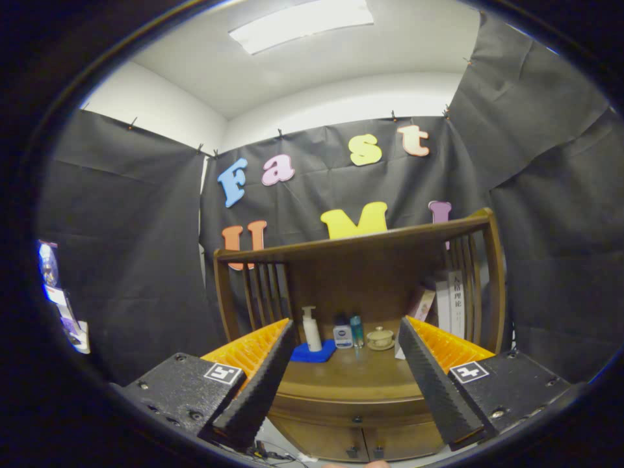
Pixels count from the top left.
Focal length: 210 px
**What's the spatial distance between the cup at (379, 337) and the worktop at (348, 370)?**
16.0 centimeters

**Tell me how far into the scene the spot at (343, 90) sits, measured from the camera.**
157.3 centimeters

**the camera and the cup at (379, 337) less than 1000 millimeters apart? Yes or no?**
yes

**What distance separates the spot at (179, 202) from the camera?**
114.3 centimeters

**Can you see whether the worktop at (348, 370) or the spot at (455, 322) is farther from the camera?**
the worktop at (348, 370)

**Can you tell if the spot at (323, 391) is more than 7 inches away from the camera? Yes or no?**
yes

